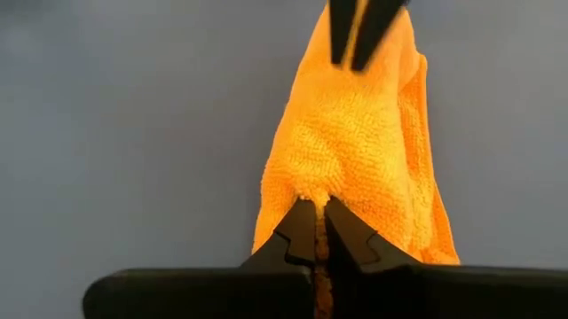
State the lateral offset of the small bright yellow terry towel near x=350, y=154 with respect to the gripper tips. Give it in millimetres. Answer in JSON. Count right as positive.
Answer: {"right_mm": 12}
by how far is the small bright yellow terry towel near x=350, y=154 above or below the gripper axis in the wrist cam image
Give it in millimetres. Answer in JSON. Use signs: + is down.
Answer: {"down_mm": -21}
